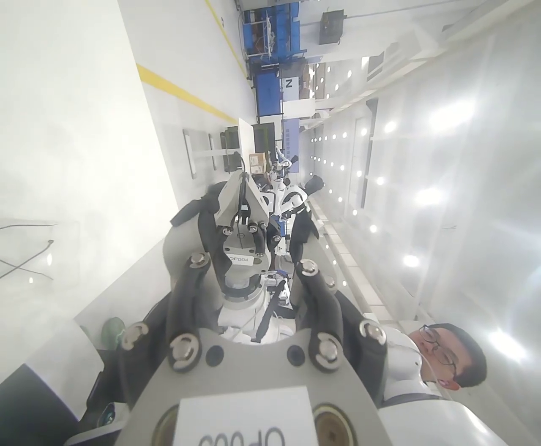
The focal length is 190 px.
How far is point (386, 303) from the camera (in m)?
5.03
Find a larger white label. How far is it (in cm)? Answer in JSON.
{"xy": [250, 416], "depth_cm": 4.7}
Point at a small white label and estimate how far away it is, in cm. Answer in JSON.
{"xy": [240, 260], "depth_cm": 20.7}
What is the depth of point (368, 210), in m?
5.75
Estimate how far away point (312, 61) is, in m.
5.24
